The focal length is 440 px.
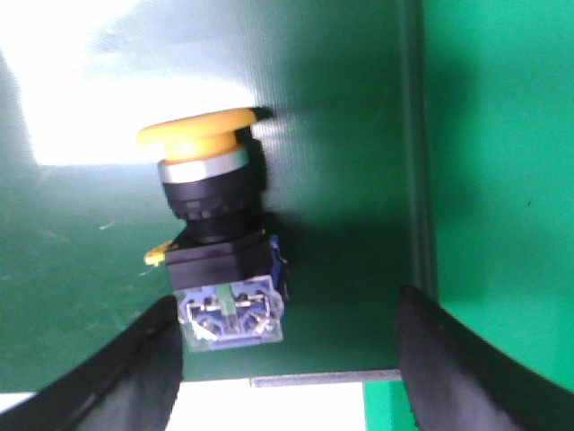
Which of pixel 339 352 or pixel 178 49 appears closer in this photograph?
pixel 178 49

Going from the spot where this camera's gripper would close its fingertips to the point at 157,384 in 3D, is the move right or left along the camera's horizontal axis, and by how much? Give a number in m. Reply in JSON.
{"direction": "left", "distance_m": 0.029}

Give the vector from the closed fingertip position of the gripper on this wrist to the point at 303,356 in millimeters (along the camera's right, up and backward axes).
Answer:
(5, -30, -64)

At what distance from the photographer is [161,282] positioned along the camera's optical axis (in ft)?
0.572

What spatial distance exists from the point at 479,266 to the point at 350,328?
0.090m

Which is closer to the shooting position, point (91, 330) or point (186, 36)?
point (186, 36)

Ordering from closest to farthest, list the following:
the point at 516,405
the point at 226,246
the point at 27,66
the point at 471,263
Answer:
the point at 516,405, the point at 226,246, the point at 27,66, the point at 471,263

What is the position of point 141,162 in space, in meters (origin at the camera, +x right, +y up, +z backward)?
(-0.056, 0.017, -0.165)

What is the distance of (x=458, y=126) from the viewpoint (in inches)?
8.46

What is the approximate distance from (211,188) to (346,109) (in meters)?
0.059

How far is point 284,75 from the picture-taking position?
15.8 centimetres

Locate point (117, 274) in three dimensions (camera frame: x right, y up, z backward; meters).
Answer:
(-0.068, -0.027, -0.173)

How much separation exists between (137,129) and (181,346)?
8.7cm

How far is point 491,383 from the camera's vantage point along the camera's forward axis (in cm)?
7.2

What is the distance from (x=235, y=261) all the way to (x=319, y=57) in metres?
0.078

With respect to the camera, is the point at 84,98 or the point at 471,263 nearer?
the point at 84,98

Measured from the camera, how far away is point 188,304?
0.468ft

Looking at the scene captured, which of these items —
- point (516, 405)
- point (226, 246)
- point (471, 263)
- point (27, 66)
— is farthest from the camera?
point (471, 263)

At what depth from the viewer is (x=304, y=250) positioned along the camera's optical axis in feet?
0.564

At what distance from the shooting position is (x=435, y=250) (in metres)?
0.177

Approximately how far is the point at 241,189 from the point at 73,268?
0.080 metres

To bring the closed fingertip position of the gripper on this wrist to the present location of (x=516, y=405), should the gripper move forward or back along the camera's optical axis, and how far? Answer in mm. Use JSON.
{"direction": "back", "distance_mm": 52}

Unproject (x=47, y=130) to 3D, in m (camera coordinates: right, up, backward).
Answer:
(-0.090, 0.028, -0.165)

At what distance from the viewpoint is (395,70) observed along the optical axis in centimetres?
15.7

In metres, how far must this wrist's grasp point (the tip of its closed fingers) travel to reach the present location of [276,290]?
0.030

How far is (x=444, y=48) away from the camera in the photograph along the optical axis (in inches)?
8.20

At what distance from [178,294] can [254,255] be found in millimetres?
28
